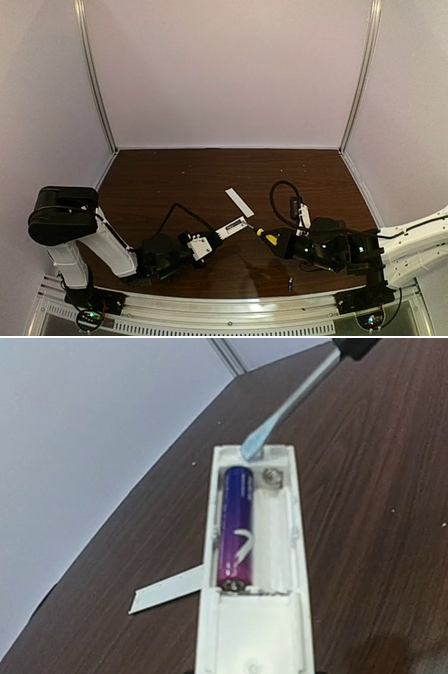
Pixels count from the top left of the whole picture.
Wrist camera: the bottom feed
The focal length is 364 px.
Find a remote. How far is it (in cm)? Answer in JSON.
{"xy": [253, 641], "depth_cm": 8.6}
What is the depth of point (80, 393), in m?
0.60
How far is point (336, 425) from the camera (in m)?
0.38
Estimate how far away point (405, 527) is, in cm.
22.5
